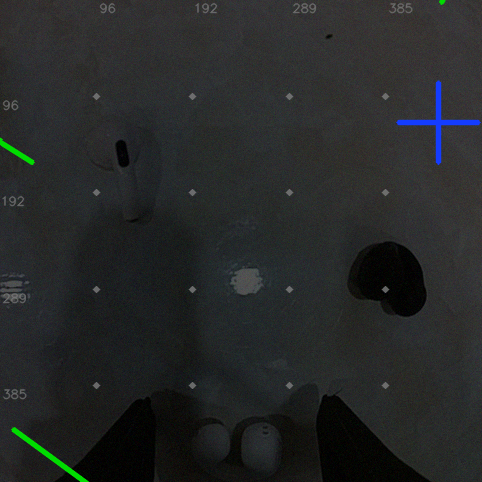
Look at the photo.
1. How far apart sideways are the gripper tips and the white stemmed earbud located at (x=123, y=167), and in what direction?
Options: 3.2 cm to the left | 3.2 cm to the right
3.2 cm to the left
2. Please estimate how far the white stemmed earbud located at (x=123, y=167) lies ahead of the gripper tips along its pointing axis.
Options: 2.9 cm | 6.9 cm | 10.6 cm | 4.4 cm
2.9 cm
